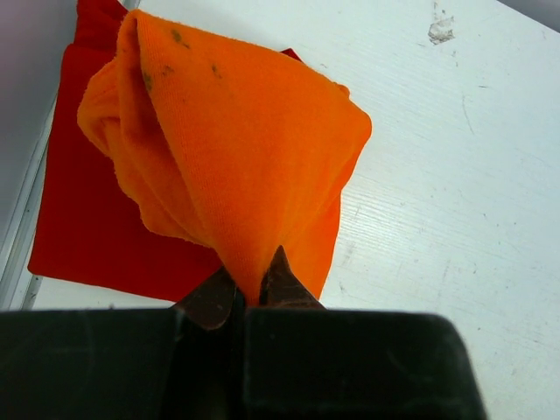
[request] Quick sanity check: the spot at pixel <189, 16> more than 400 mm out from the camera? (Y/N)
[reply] N.
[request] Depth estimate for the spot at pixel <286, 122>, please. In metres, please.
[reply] Close to 0.14 m.
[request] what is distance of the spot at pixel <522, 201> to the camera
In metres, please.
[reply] Somewhere near 0.36 m.
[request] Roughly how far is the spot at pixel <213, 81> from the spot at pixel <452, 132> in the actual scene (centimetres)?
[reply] Somewhere around 30 cm.
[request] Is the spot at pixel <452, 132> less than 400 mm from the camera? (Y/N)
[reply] Y.
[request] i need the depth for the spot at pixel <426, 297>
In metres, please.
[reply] 0.35 m or so.
